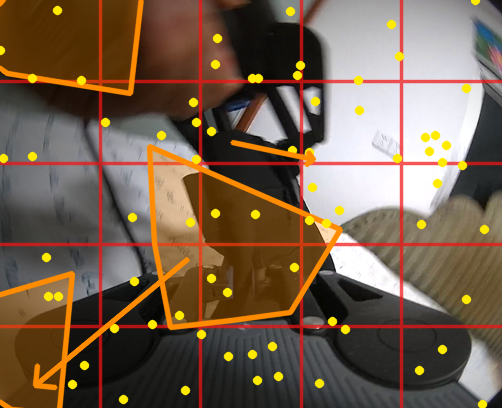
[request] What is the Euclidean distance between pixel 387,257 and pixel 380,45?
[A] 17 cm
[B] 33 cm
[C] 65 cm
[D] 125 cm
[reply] D
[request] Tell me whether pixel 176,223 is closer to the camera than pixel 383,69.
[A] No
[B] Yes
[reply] B
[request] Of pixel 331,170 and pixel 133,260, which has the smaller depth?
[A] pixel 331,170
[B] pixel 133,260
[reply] B
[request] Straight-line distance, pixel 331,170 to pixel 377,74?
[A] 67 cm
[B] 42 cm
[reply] A
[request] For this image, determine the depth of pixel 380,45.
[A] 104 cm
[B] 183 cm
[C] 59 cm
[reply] A
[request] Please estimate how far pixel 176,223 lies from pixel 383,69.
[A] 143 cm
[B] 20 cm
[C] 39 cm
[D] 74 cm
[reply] A
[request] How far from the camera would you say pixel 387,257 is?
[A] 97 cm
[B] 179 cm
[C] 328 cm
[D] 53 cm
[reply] A
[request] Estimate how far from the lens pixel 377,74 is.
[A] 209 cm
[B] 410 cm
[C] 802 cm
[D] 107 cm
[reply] D
